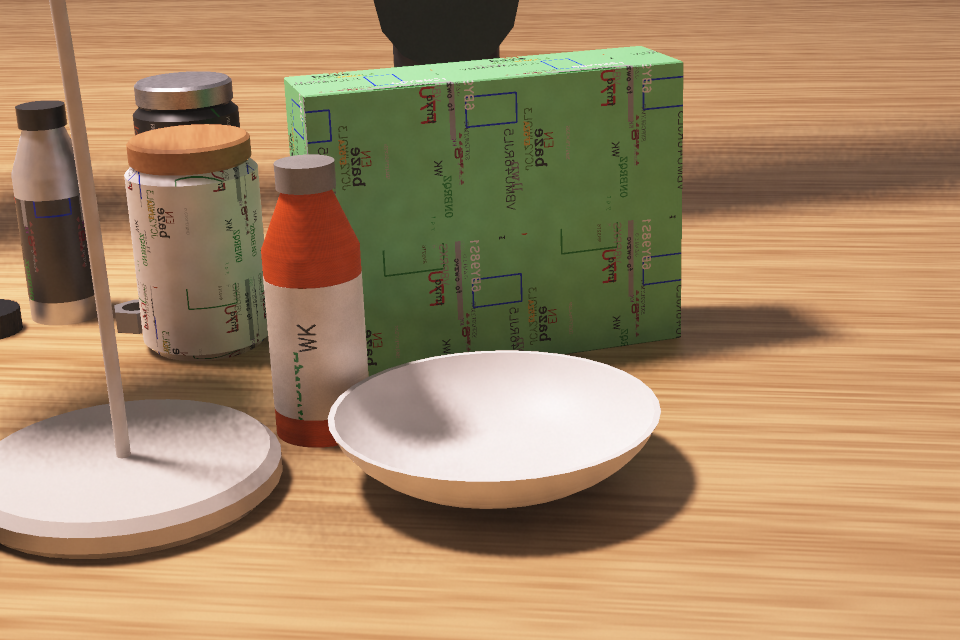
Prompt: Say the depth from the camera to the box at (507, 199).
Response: Approximately 0.840m.

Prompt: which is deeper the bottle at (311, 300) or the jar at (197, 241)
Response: The jar is more distant.

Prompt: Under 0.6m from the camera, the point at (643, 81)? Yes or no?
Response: no

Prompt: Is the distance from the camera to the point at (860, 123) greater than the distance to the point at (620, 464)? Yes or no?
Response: yes

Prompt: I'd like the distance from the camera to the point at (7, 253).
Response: Its depth is about 1.120m.

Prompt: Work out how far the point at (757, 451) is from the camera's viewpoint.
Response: Depth: 0.746m.

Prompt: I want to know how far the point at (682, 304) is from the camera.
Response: The camera is 0.958m from the point at (682, 304).

